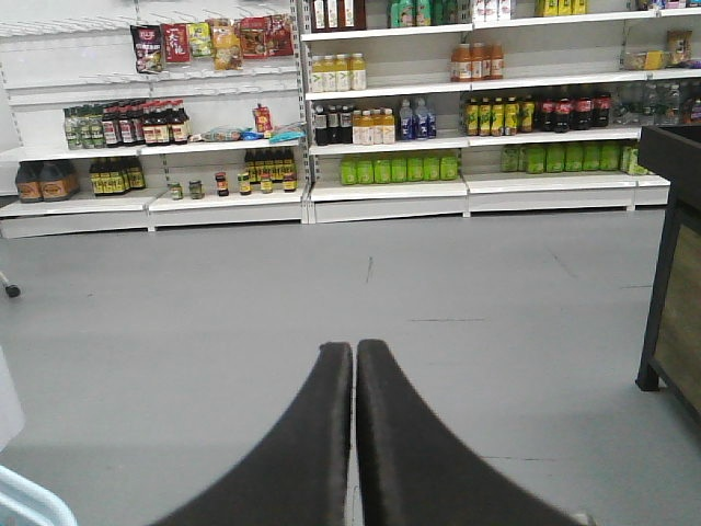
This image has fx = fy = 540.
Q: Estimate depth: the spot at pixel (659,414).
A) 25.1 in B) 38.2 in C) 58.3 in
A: C) 58.3 in
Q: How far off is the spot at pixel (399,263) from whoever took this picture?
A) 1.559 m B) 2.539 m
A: B) 2.539 m
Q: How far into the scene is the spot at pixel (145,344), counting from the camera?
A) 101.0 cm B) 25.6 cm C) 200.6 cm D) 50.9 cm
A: C) 200.6 cm
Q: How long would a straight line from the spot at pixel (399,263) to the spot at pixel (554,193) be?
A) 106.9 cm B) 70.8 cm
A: A) 106.9 cm
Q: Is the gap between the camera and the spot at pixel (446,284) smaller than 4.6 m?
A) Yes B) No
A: A) Yes
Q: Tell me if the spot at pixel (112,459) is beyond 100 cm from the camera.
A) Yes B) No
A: A) Yes
